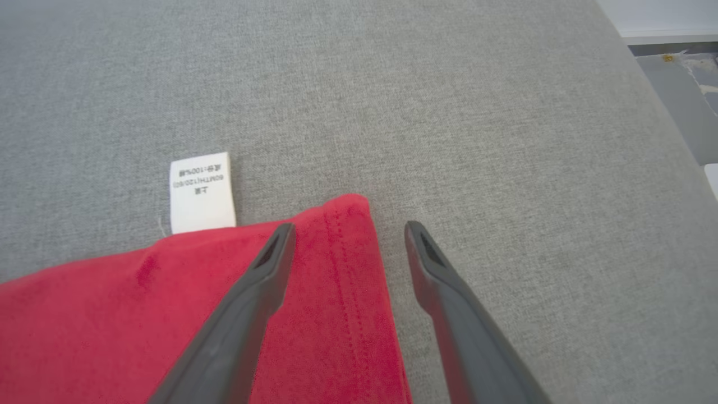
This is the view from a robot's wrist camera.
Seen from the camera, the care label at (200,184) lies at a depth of 12cm.
